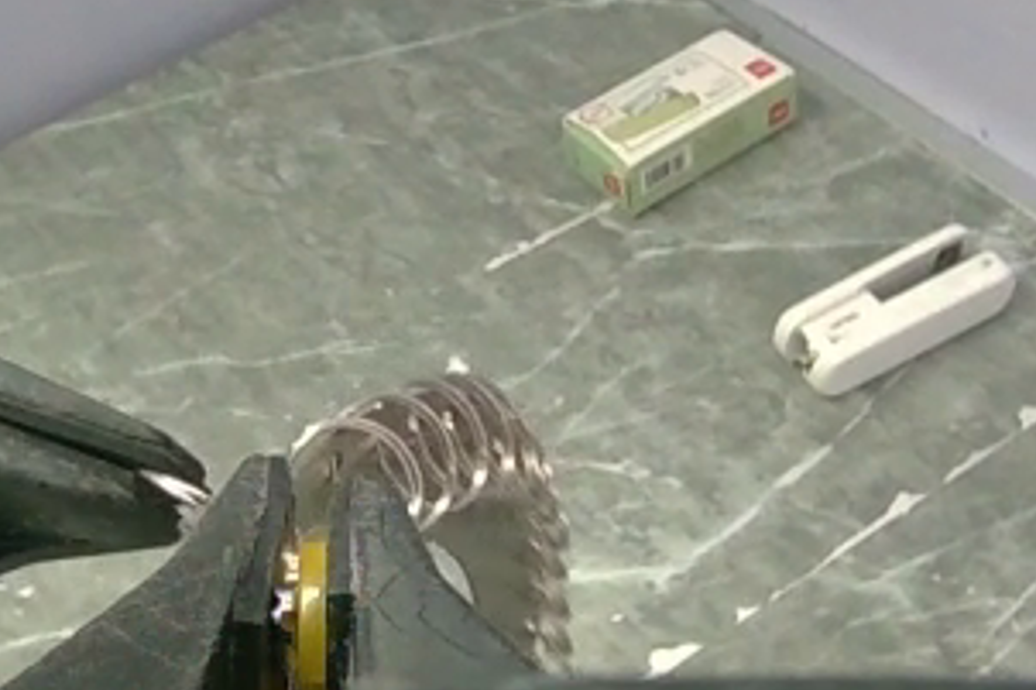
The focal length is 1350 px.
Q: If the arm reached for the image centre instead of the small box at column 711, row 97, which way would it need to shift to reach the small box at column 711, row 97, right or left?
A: right
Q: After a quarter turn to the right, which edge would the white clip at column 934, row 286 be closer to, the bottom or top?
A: bottom
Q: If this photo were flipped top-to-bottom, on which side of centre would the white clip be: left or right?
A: right
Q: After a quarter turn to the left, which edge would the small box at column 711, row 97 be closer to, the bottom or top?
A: top
